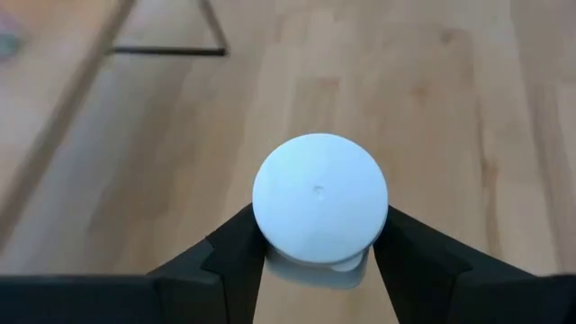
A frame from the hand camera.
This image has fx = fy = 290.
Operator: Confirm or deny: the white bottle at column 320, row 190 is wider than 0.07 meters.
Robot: No.
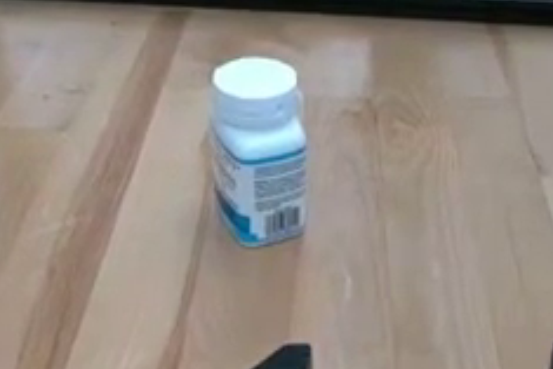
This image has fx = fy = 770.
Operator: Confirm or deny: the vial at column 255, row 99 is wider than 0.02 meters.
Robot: Yes.
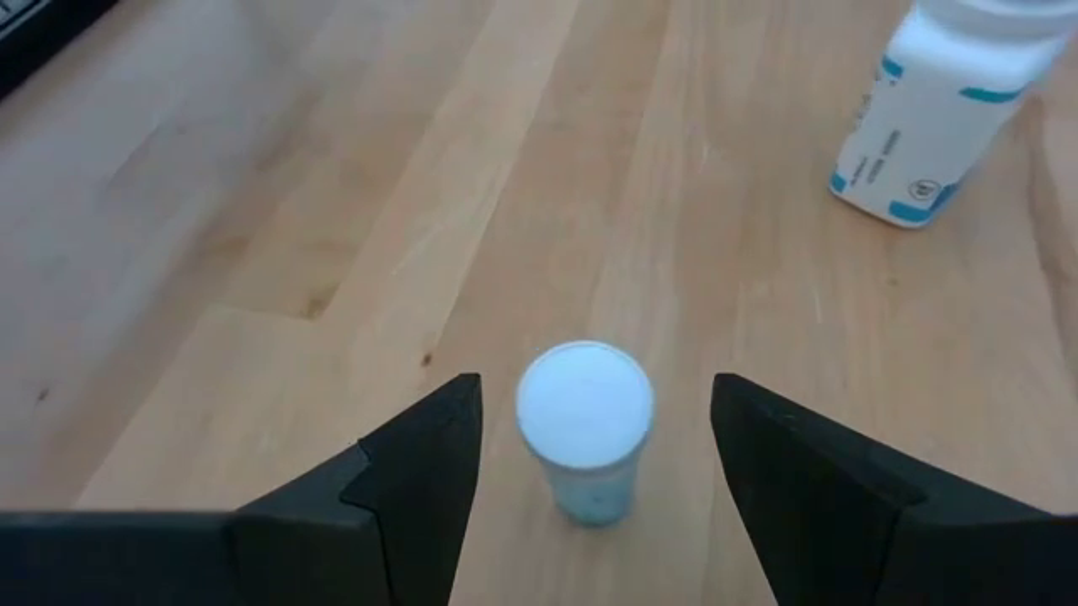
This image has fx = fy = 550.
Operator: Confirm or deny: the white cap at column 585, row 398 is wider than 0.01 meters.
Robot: Yes.
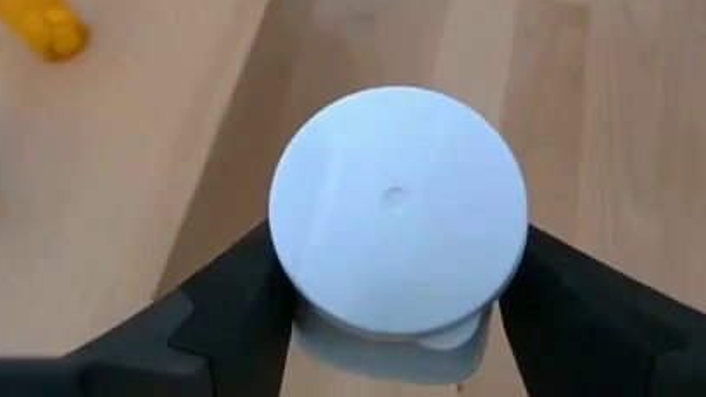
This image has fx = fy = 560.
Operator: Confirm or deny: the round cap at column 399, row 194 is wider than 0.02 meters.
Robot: Yes.
